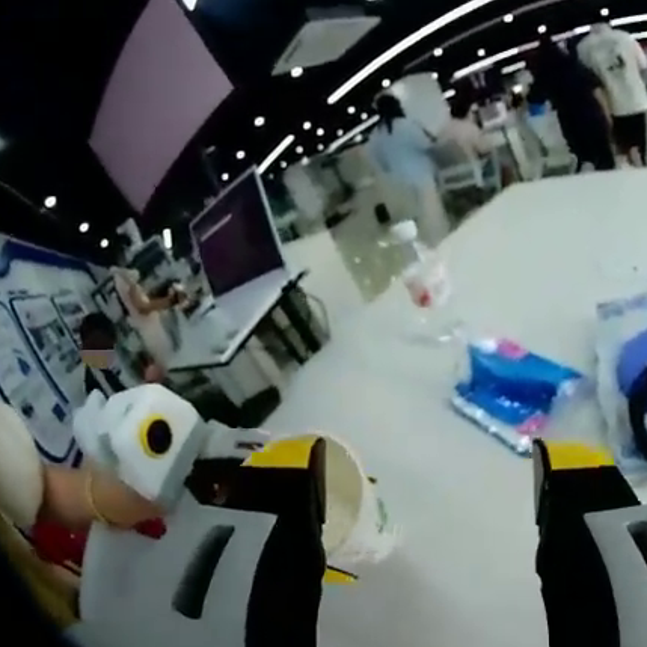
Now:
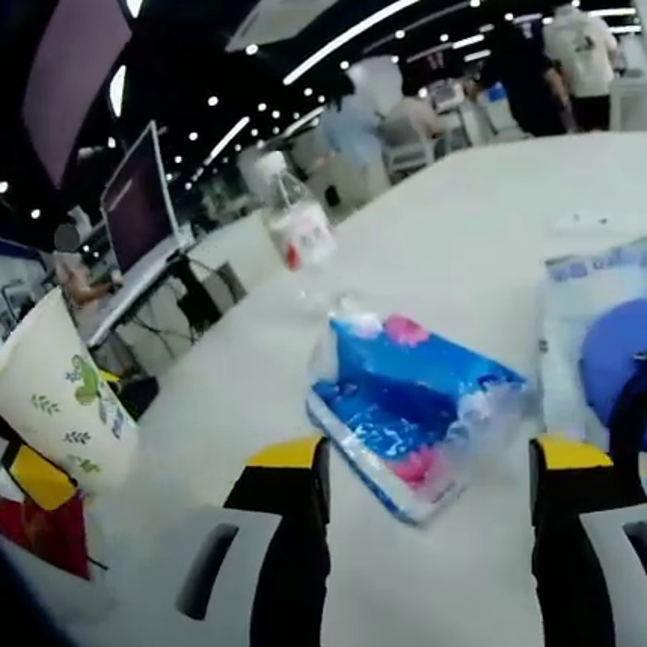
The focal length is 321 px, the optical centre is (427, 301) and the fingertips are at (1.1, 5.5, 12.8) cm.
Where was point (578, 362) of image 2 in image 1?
[615, 367]
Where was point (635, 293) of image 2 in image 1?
out of view
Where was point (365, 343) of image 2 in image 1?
[489, 358]
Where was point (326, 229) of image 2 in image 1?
[445, 279]
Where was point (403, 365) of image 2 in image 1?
[521, 371]
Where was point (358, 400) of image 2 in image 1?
[487, 393]
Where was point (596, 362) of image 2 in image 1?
[625, 367]
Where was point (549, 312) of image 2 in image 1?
[599, 339]
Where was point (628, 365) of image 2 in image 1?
[642, 369]
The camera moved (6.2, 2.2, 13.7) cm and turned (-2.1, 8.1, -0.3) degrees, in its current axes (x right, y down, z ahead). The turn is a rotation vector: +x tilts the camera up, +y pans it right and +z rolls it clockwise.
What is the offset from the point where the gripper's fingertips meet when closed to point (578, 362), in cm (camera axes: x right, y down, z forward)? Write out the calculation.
In image 1: (615, 367)
Lens distortion: too large to triangulate
Depth ≈ 16.3 cm
Right of the camera ≈ 8.5 cm
Down from the camera ≈ 3.5 cm
Offset = (right, down, depth) - fingertips = (8.5, 3.5, 16.3) - (1.1, 5.5, 12.8) = (7.4, -2.0, 3.5) cm
If I closed now, would that point be between the fingertips? no
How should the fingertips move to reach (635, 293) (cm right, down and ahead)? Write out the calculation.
In image 1: out of view, so can't triangulate
Depth ≈ 18.0 cm
Right of the camera ≈ 13.8 cm
Down from the camera ≈ -0.5 cm
Offset = (right, down, depth) - fingertips = (13.8, -0.5, 18.0) - (1.1, 5.5, 12.8) = (12.7, -6.0, 5.2) cm
If I closed now, would that point be between the fingertips? no
